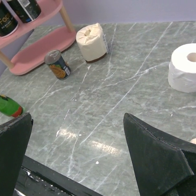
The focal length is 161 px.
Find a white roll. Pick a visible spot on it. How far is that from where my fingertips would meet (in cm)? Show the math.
Where the fingertips would meet: at (76, 117), depth: about 14.9 cm
White roll: at (190, 67), depth: about 42.6 cm
Forward = object depth - fingertip depth = 42.6 - 14.9 = 27.7 cm
Right of the fingertips: about 29.4 cm
Down from the fingertips: about -9.8 cm
Straight-line distance = sqrt(forward^2 + right^2 + down^2) = sqrt(27.7^2 + 29.4^2 + (-9.8)^2) = 41.6 cm
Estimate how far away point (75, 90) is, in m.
0.65
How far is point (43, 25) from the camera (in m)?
1.00
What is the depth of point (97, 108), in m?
0.57
